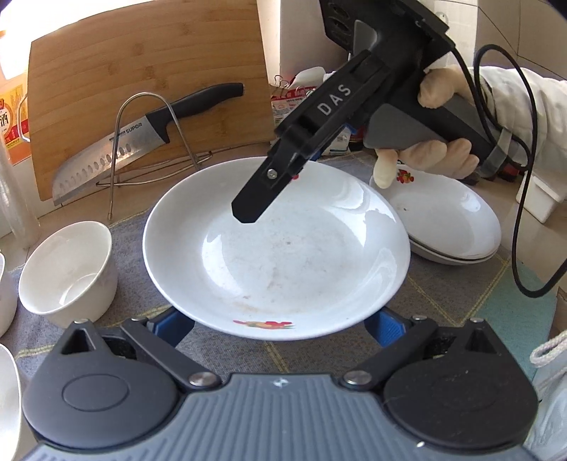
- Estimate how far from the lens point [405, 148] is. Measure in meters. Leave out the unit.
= 0.168
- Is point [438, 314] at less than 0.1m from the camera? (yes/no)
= no
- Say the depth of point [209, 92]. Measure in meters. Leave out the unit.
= 0.287
